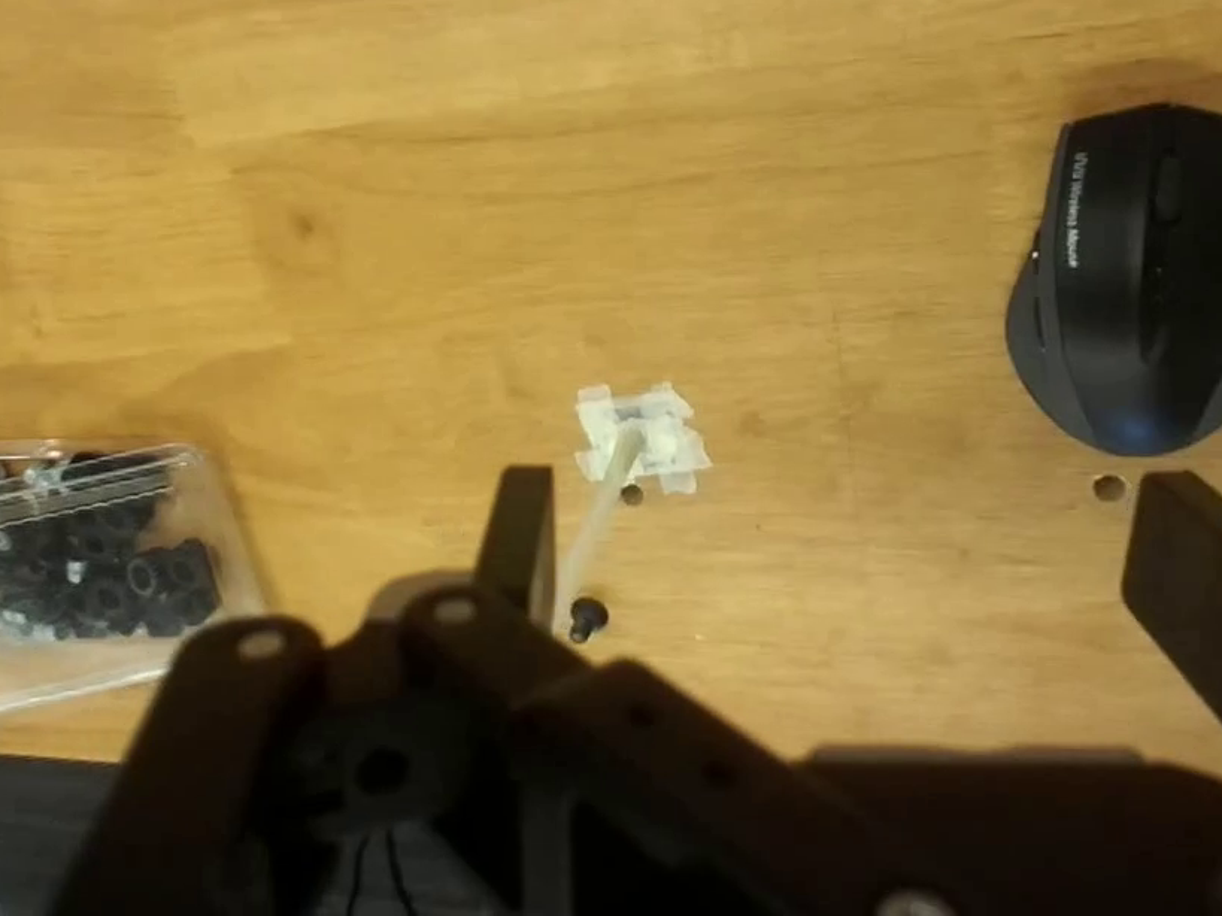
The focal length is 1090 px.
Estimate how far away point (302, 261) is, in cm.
40.3
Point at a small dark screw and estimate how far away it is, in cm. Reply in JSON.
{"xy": [590, 615], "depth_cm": 43.0}
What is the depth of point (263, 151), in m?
0.388
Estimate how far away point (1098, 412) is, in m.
0.305
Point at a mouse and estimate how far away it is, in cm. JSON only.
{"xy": [1142, 290], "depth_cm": 28.5}
